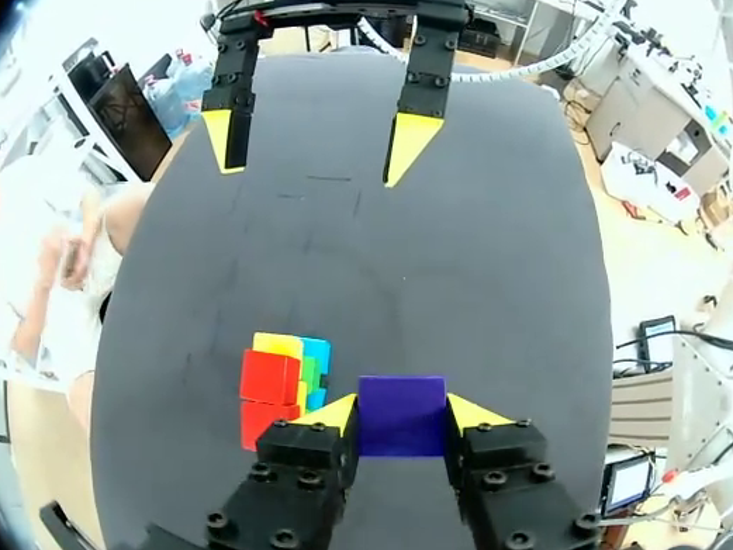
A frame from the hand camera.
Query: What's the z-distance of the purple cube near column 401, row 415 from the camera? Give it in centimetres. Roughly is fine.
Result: About 9 centimetres from the camera.
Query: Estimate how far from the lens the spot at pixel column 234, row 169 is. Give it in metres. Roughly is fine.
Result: 0.15 metres or so.
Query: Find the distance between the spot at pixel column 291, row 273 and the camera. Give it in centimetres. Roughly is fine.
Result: Close to 31 centimetres.
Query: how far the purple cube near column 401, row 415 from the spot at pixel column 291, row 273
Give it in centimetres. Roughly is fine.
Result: roughly 24 centimetres
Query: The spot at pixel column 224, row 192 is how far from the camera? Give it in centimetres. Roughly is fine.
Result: Depth: 36 centimetres.
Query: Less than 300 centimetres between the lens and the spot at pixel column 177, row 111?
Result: Yes.
